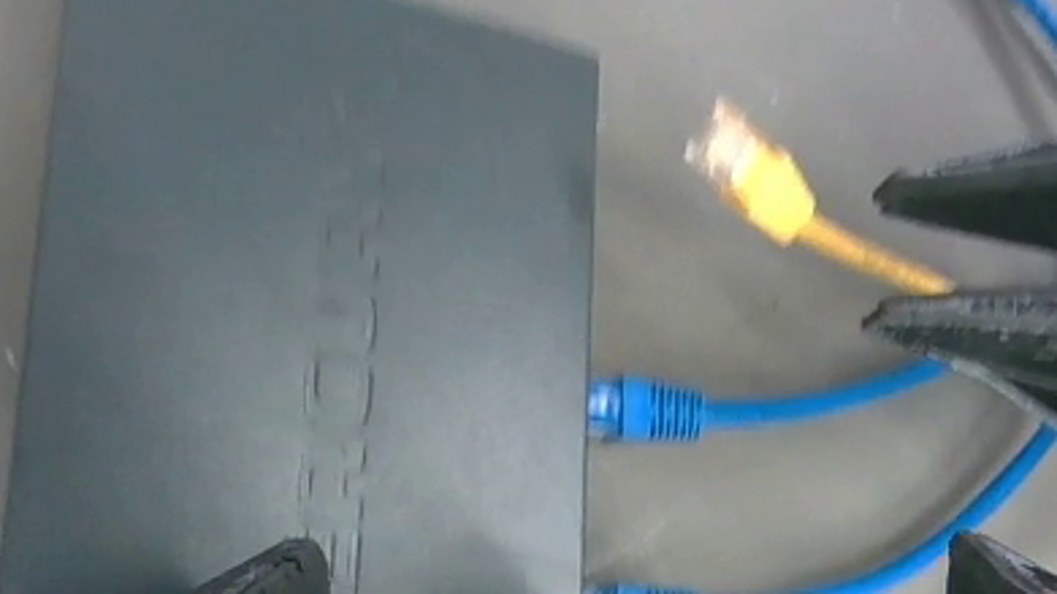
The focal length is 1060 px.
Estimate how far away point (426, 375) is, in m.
0.20
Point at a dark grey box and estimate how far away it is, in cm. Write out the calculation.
Pixel: (307, 318)
Edge pixels: (26, 363), (583, 425)
Span in the image = √((583 - 26)² + (425 - 363)²) = 560 px
Physical span ≈ 9.8 cm
Distance = focal length · physical span / span in the image = 1060 · 9.8 / 560 = 18.6 cm
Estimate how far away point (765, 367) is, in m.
0.27
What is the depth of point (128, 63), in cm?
17.6
